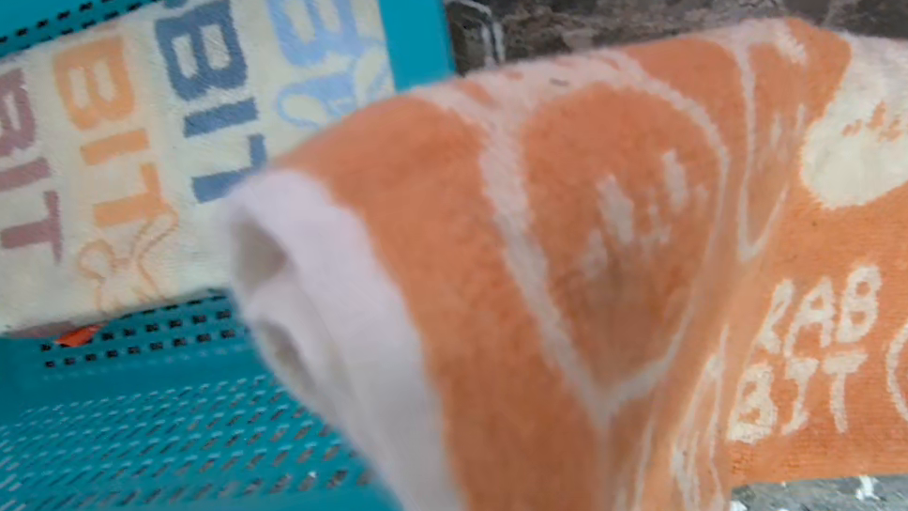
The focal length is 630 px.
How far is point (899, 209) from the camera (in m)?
0.177
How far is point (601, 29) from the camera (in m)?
0.248
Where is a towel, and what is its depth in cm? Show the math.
Pixel: (105, 132)
Opposite edges: (126, 14), (220, 285)
Size in the image = sqrt((220 - 126)**2 + (285 - 14)**2) = 287 px
True size ~ 11.7 cm
Distance from the camera = focal length * true size / size in the image = 630 * 11.7 / 287 = 25.7 cm
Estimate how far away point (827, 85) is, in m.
0.143
